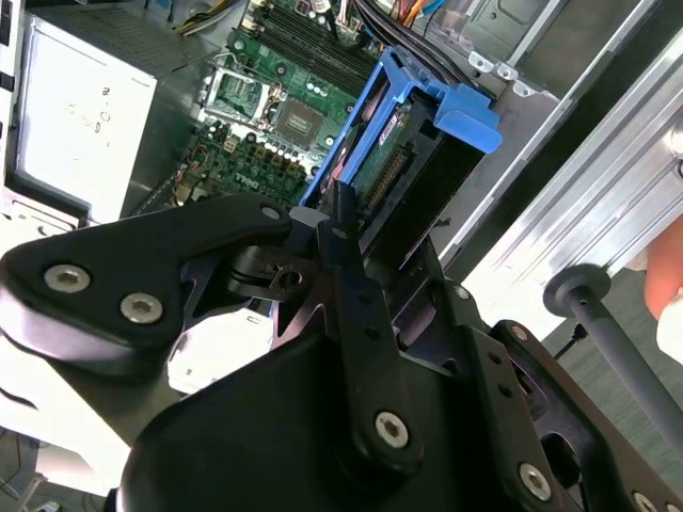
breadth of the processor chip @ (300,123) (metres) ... 0.04
